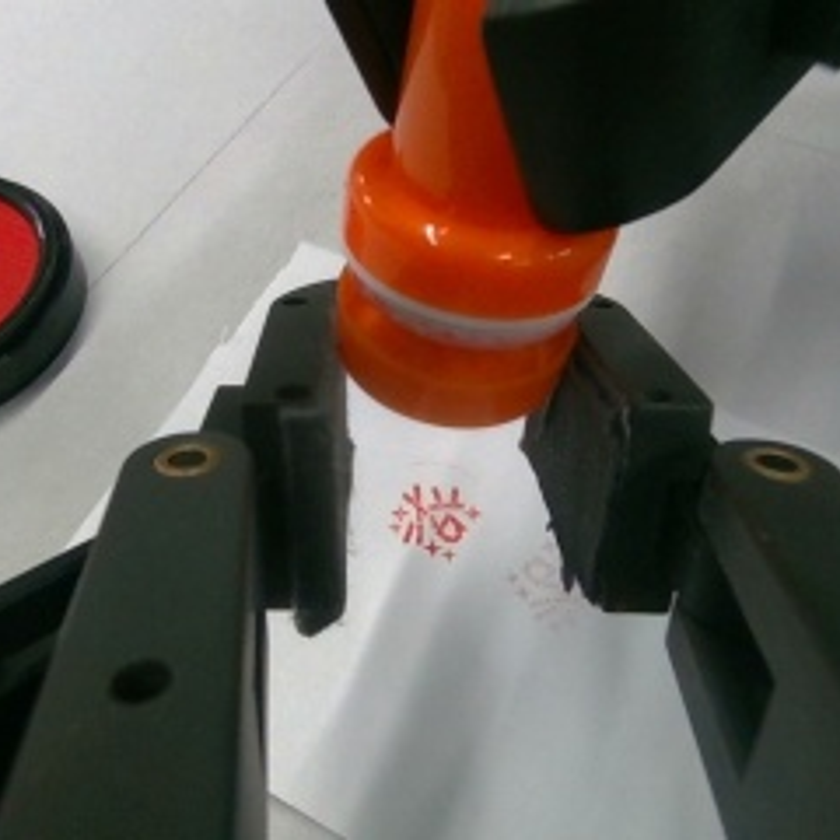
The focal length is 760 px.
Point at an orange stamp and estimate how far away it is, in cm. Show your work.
Pixel: (460, 299)
Edges: (352, 173), (603, 271)
Apparent size = √((603 - 352)² + (271 - 173)²) = 269 px
Actual size ≈ 2.6 cm
Distance from the camera = focal length × actual size / apparent size = 760 × 2.6 / 269 = 7.3 cm
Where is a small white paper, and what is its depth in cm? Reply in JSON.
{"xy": [470, 698], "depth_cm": 13.1}
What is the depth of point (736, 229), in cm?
19.1
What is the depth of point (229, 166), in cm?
20.3
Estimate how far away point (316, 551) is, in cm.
7.3
